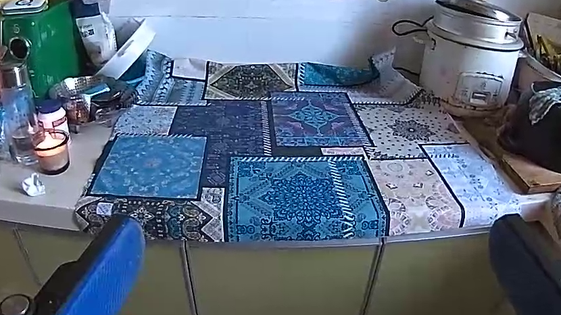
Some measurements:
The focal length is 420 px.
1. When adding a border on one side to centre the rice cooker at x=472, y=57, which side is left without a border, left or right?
Left
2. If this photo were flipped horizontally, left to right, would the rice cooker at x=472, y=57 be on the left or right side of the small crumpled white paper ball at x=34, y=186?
Left
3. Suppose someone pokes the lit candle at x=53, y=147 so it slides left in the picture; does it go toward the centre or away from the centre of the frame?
Away from the centre
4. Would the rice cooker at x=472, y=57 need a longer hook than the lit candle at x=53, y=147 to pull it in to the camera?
Yes
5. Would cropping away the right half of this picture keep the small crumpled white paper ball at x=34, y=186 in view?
Yes
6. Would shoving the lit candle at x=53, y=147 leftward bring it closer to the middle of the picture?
No
